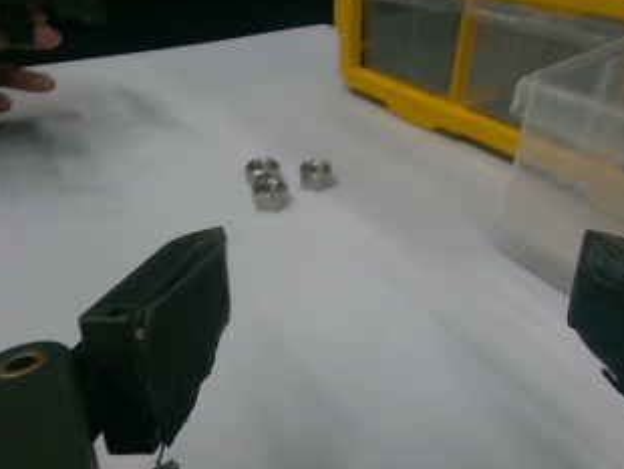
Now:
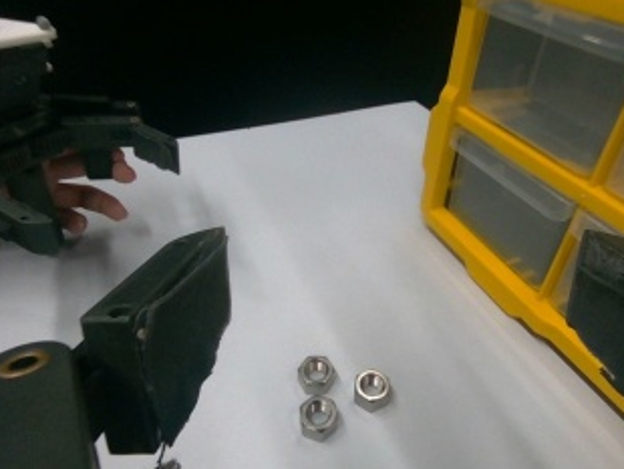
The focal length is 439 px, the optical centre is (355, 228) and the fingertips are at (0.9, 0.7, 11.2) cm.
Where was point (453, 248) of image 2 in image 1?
[375, 95]
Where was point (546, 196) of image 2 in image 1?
out of view
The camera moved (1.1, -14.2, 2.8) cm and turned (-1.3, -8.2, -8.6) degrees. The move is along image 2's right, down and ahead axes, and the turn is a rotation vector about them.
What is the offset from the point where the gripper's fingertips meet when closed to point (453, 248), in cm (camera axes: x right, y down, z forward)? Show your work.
In image 1: (375, 95)
Lens distortion: small
Corrected for the turn = (375, 95) rotated by (1.3, 8.2, 8.6) degrees = (460, 91)
Shift in y = 91 - 248 = -157 px
Pixels from centre = 91 - 228 = -137 px
Depth = (focal length × move down - pixels from centre × move ahead) / shift = (439 × (-14.2) - (-137) × 2.8) / (-157) = (-6233.8 - (-383.6)) / (-157) = -5850.2 / (-157) = 37.3 cm
Right of the camera = (x - centre x) × depth / focal length = (453 - 355) × 37.3 / 439 = 8.3 cm
Down from the camera = (y - centre y) × depth / focal length = (248 - 228) × 37.3 / 439 = 1.7 cm
Offset = (right, down, depth) - fingertips = (8.3, 1.7, 37.3) - (0.9, 0.7, 11.2) = (7.4, 1.0, 26.1) cm
Is that point where the fingertips would close? no
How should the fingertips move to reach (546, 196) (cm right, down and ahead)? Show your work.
In image 1: out of view, so can't triangulate
Depth by eye ≈ 27.4 cm
Right of the camera = (x - centre x) × depth / focal length = (546 - 355) × 27.4 / 439 = 11.9 cm
Down from the camera = (y - centre y) × depth / focal length = (196 - 228) × 27.4 / 439 = -2.0 cm
Offset = (right, down, depth) - fingertips = (11.9, -2.0, 27.4) - (0.9, 0.7, 11.2) = (11.0, -2.7, 16.2) cm
Is that point where the fingertips would close? no
